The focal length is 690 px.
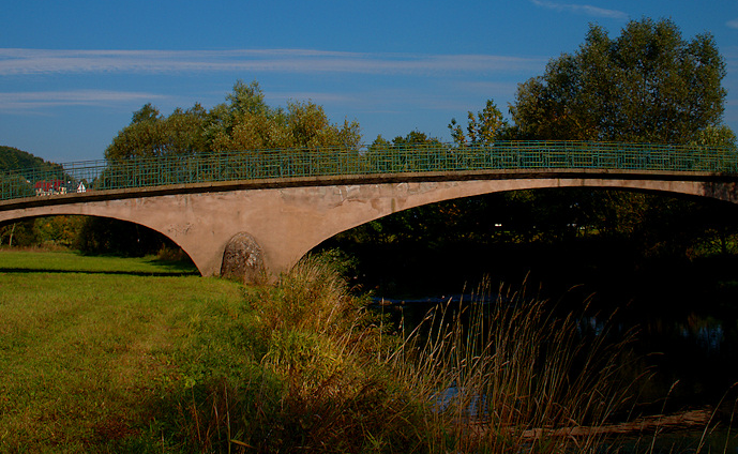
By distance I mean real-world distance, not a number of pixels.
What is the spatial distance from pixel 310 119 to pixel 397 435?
29845mm

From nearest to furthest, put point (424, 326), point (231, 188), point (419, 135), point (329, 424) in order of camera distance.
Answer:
point (329, 424) < point (424, 326) < point (231, 188) < point (419, 135)

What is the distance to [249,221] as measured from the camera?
72.3 feet

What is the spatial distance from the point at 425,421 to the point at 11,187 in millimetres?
19961

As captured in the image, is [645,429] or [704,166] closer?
[645,429]

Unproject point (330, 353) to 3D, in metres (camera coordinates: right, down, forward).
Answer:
(-0.47, 1.58, 8.84)

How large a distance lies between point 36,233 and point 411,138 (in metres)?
24.8

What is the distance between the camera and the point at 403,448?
18.3 ft

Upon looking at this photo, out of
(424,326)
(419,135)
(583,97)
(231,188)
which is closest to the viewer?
(424,326)

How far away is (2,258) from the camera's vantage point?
30.6m

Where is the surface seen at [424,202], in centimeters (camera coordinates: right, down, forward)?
(186, -81, 2274)

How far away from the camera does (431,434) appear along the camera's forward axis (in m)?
5.47

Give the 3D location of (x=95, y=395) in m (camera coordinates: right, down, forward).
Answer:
(-2.57, 1.59, 6.93)

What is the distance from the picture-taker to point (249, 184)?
22.0 meters

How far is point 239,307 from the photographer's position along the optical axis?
13902 millimetres

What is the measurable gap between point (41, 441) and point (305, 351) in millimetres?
3625

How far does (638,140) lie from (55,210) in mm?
24338

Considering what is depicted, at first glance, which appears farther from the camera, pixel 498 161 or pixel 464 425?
pixel 498 161

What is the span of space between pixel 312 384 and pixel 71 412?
213 centimetres

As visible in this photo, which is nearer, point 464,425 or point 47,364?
point 464,425

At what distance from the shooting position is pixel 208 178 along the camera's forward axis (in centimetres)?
2223

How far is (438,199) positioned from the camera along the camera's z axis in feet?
74.5

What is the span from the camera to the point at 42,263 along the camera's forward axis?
2727 cm
